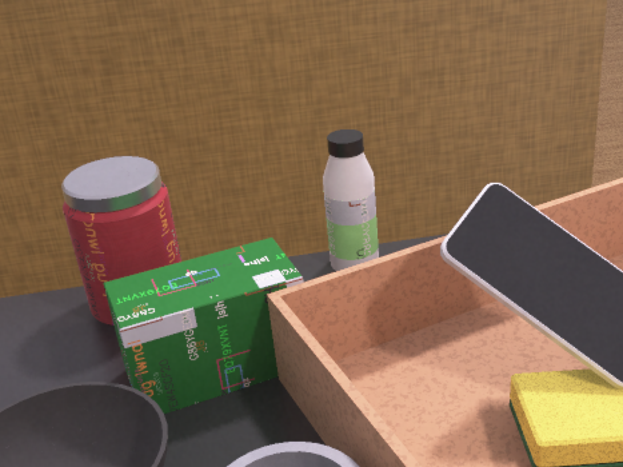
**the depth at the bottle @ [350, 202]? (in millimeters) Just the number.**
711

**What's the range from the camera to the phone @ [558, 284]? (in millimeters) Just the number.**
541

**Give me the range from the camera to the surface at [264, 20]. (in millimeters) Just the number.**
1030

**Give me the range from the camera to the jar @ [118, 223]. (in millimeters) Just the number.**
654

